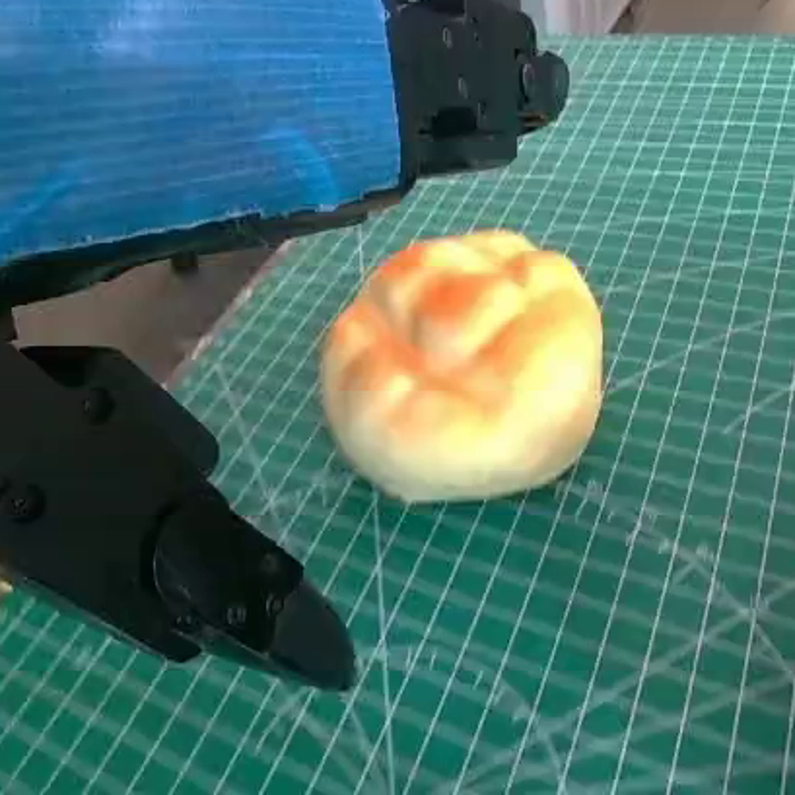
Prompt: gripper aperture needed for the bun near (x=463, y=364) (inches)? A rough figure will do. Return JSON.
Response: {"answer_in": 3}

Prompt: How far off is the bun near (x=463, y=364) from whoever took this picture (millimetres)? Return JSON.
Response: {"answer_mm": 186}

